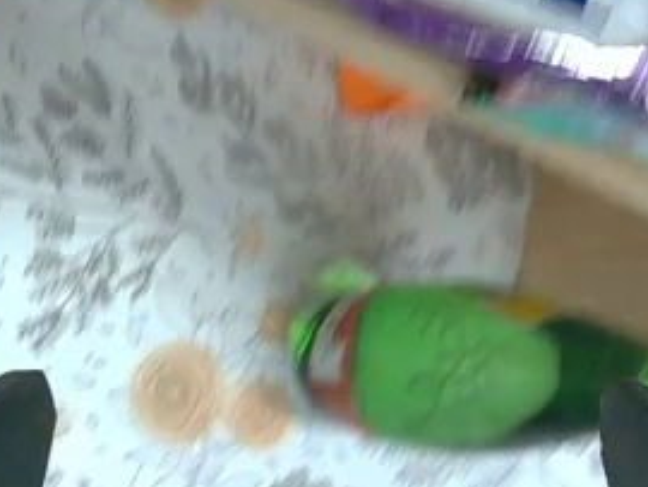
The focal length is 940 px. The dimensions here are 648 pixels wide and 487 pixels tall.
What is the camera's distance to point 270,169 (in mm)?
397

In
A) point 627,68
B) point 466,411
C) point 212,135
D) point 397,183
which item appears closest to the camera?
point 627,68

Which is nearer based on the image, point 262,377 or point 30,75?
point 30,75

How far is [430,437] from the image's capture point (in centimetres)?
35.1

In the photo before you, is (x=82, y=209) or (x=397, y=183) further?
(x=397, y=183)

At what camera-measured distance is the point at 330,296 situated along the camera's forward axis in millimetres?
412

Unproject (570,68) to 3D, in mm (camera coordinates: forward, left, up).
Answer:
(130, -34, 24)

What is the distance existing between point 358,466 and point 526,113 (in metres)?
0.283

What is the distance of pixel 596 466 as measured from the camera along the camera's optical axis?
1.739 feet

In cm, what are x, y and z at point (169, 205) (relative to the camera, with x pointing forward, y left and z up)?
(36.8, 6.0, 1.5)

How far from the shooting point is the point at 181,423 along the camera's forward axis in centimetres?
36.7

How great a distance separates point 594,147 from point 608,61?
0.181ft

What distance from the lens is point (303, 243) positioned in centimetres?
40.7

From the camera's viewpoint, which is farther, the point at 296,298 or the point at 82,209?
the point at 296,298

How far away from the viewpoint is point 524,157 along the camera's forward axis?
0.498 metres

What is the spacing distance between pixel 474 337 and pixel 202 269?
0.112 m

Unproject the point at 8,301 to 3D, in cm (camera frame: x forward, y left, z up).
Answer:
(32.7, 11.0, -2.0)

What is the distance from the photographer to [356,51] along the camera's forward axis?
0.520 feet

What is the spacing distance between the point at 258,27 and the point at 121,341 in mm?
143

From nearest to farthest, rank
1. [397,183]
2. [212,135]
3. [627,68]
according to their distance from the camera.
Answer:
[627,68] → [212,135] → [397,183]

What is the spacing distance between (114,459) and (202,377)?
47mm

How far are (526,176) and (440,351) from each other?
18.9 cm

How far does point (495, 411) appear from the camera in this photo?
1.068 feet
